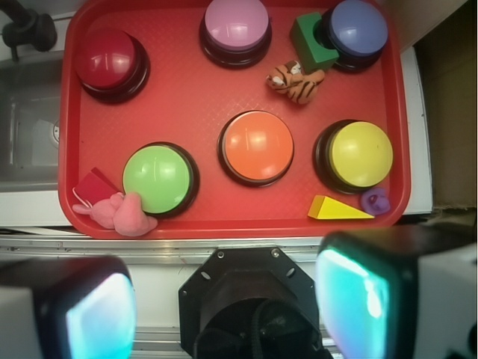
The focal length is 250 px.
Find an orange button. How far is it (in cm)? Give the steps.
Location: (256, 146)
Opposite edges: (256, 111), (256, 186)
Size in the image = 186 - 111 = 75 px
Physical size ≈ 8.4 cm
Depth = focal length * physical size / size in the image = 250 * 8.4 / 75 = 28.0 cm
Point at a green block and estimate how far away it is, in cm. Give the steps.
Location: (313, 43)
Opposite edges: (302, 15), (324, 70)
Size in the image = sqrt((324 - 302)^2 + (70 - 15)^2) = 59 px
Physical size ≈ 6.8 cm
Depth = focal length * physical size / size in the image = 250 * 6.8 / 59 = 28.8 cm
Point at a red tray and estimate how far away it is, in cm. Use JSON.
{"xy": [187, 97], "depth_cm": 29.6}
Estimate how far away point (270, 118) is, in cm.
26.9
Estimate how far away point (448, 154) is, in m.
0.278
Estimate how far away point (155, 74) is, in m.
0.297
